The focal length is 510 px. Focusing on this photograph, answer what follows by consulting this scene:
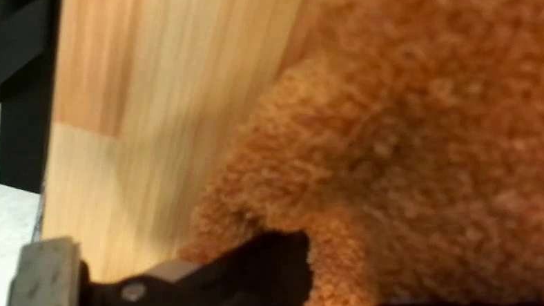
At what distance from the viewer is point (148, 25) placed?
11.0 cm

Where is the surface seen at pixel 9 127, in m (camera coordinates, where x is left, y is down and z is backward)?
(0.395, -0.040, -0.814)

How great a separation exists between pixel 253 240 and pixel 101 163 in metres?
0.04

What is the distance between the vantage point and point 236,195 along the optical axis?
11.6 cm

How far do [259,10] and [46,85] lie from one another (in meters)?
0.74

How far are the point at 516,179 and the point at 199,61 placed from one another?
7.0cm

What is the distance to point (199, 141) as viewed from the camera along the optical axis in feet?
0.41

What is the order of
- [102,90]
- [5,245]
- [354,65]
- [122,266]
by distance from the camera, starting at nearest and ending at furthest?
[354,65], [102,90], [122,266], [5,245]

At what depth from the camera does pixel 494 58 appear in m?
0.09

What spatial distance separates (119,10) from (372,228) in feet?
0.23

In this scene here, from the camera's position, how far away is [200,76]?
0.12 meters

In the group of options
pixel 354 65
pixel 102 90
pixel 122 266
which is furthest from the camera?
pixel 122 266

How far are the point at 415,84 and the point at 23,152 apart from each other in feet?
2.78

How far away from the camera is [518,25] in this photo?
84 mm

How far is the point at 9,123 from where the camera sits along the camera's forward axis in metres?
0.81

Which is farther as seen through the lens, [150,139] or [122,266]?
[122,266]

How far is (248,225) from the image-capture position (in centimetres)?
11.8

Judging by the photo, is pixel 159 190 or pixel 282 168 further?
pixel 159 190

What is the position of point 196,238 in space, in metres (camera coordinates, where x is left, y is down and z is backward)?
(0.018, 0.020, -0.123)

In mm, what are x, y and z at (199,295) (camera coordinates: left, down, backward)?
(13, 26, -94)

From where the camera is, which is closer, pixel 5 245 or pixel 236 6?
pixel 236 6

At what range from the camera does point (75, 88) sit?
12.0 centimetres

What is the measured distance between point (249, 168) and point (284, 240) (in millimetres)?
18
